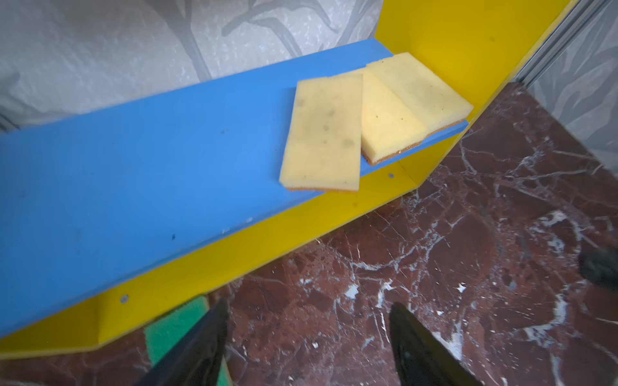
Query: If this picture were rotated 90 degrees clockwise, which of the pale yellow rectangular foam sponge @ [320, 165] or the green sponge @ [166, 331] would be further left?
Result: the green sponge
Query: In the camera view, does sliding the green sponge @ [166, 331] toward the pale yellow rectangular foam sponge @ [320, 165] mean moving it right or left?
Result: right
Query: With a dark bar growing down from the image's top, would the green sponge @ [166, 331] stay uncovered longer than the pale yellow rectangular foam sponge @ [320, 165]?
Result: yes
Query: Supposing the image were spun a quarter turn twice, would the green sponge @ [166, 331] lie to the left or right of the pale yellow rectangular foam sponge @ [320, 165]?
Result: right
